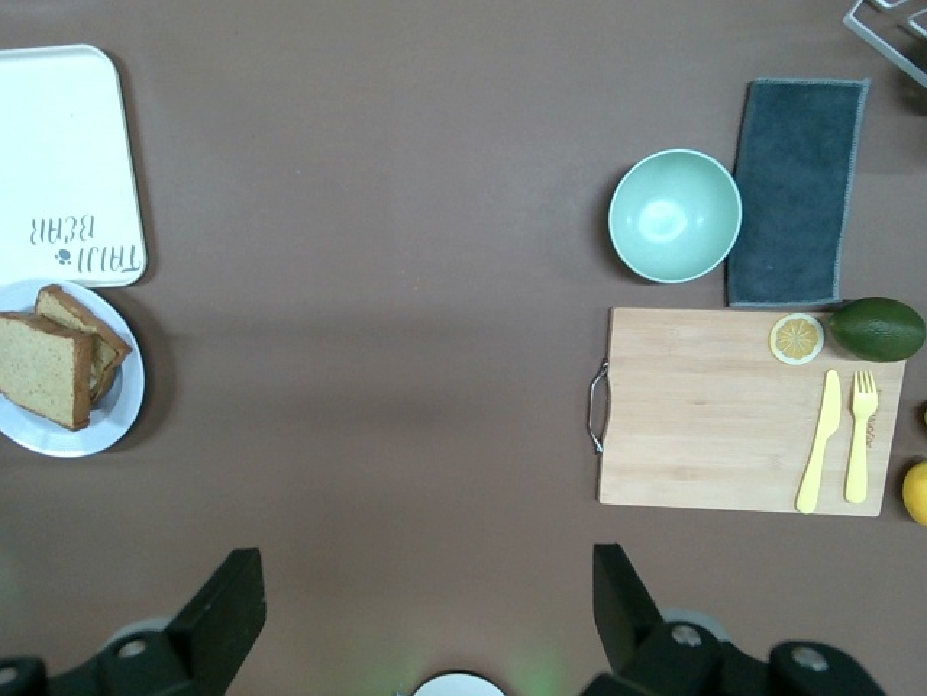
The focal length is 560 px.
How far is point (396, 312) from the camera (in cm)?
65.9
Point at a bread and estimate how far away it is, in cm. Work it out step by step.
Pixel: (47, 358)
Opposite edges: (42, 415), (47, 319)
Size in pixels = √((47 - 42)² + (415 - 319)²) = 96 px
Physical size ≈ 10.8 cm
Distance from the camera = focal length × physical size / size in pixels = 560 × 10.8 / 96 = 63.0 cm
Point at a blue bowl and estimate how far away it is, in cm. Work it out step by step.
Pixel: (674, 213)
Opposite edges: (674, 150), (674, 282)
Size in pixels = 282 - 150 = 132 px
Physical size ≈ 13.4 cm
Distance from the camera = focal length × physical size / size in pixels = 560 × 13.4 / 132 = 56.8 cm
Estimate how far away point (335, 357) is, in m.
0.674
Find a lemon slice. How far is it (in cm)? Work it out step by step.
Pixel: (797, 337)
Opposite edges: (769, 339), (823, 339)
Size in pixels = 823 - 769 = 54 px
Physical size ≈ 5.9 cm
Distance from the camera = focal length × physical size / size in pixels = 560 × 5.9 / 54 = 61.2 cm
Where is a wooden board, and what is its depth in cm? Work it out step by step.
Pixel: (710, 424)
Opposite edges: (610, 403), (895, 417)
Size in pixels = √((895 - 610)² + (417 - 403)²) = 285 px
Physical size ≈ 32.4 cm
Distance from the camera = focal length × physical size / size in pixels = 560 × 32.4 / 285 = 63.7 cm
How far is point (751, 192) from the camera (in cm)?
60.6
